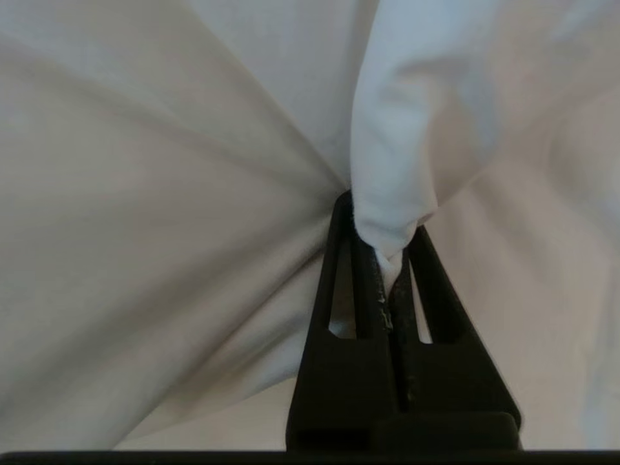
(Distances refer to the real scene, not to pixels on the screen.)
Between the spot at pixel x=81, y=193 and the spot at pixel x=158, y=256, the distance is 3cm.
Between the spot at pixel x=77, y=220 and the spot at pixel x=104, y=159, the distance is 2cm.
Between the spot at pixel x=93, y=189 and the spot at pixel x=267, y=278, the distance is 6cm.
